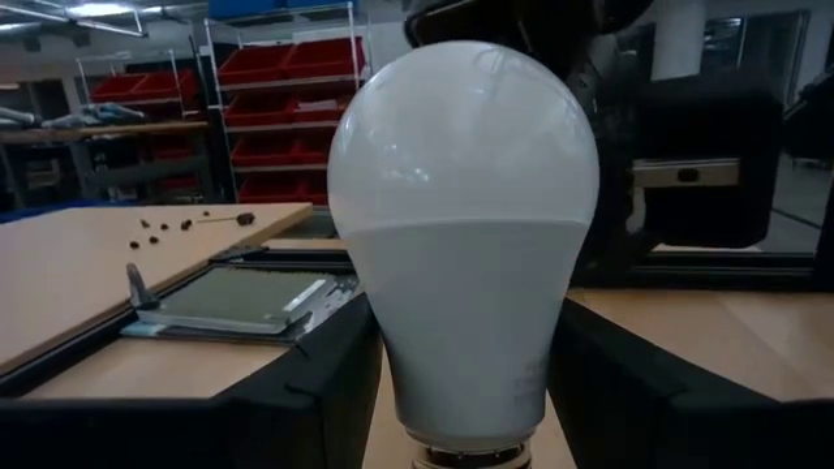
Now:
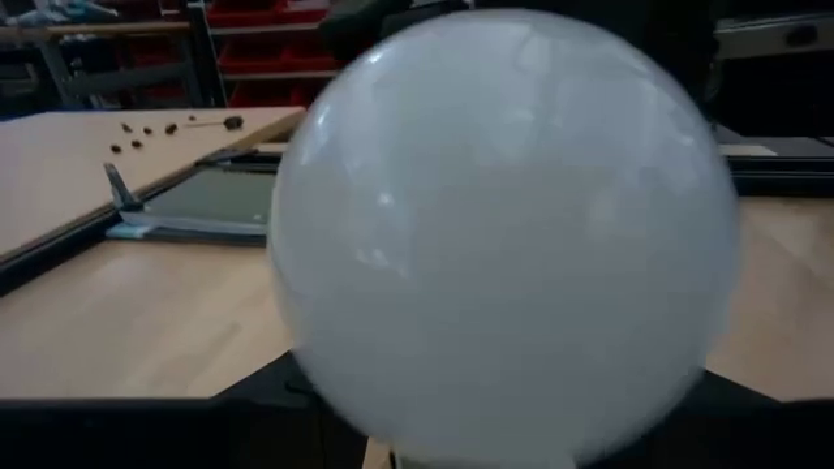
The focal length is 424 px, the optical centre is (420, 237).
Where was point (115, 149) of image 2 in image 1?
[133, 245]
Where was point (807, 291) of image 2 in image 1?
[789, 386]
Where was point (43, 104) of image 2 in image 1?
[62, 196]
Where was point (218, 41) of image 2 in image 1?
[232, 137]
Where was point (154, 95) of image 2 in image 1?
[168, 186]
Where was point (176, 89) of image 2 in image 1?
[189, 180]
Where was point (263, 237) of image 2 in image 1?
[272, 335]
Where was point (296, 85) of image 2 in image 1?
[303, 176]
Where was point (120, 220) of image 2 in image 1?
[136, 319]
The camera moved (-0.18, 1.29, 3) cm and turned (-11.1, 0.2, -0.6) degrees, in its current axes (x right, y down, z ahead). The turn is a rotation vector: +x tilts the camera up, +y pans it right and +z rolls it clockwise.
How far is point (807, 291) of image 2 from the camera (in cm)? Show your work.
Same point in image 1: (789, 386)
Lens distortion: small
Without the rotation = (789, 386) rotated by (11.1, -0.2, 0.6) degrees = (768, 302)
Shift in x = 768 - 807 = -39 px
Pixels from centre = 768 - 420 = 348 px
Depth = (focal length × move right - pixels from centre × move ahead) / shift = (424 × (-0.18) - 348 × 3) / (-39) = (-76.32 - 1044) / (-39) = -1120.32 / (-39) = 28.7 cm
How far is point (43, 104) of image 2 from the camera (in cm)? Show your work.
Same point in image 1: (62, 196)
Lens distortion: small
Without the rotation = (62, 196) rotated by (11.1, -0.2, 0.6) degrees = (46, 106)
Shift in x = 46 - 43 = 3 px, too small to triangulate
Depth by eye ≈ 270.6 cm
